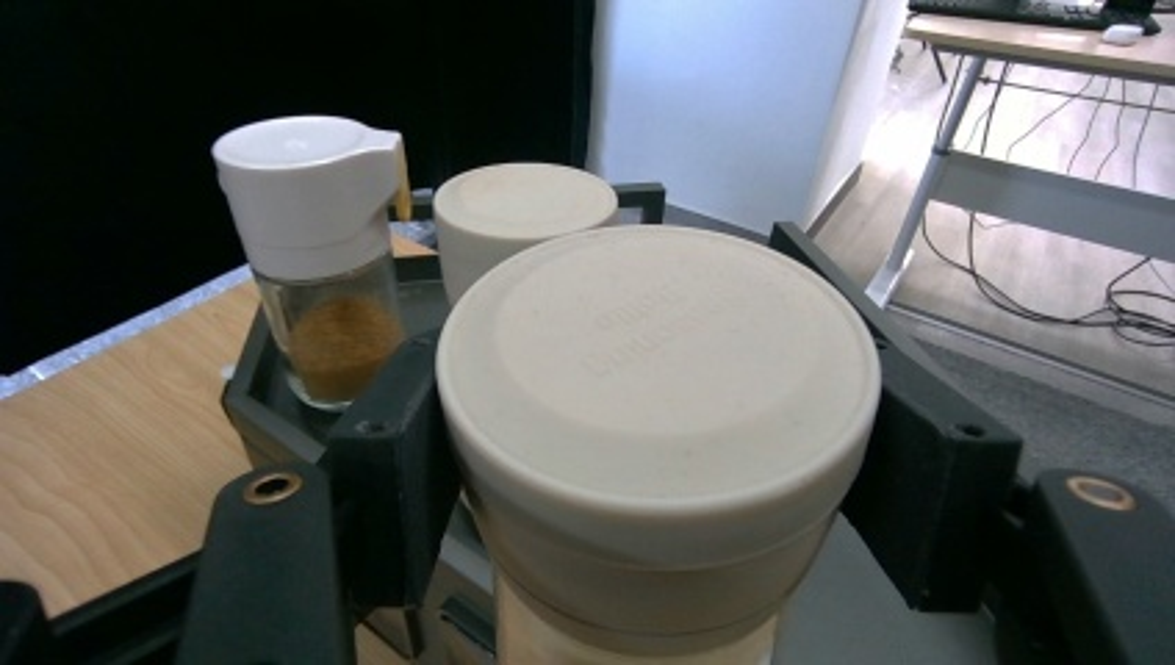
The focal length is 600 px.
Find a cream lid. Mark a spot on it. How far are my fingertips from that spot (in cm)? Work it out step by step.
Where the fingertips would meet: pixel (633, 366), depth ≈ 11.2 cm
Cream lid: pixel (511, 200), depth ≈ 18.2 cm
Ahead = object depth - fingertip depth = 18.2 - 11.2 = 7.0 cm
Right of the fingertips ≈ -3.1 cm
Down from the fingertips ≈ -4.6 cm
Straight-line distance = √(ahead² + right² + down²) = √(7.0² + (-3.1)² + (-4.6)²) = 8.9 cm
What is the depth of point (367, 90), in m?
1.399
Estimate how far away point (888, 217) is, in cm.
205.4
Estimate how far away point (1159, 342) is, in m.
1.570
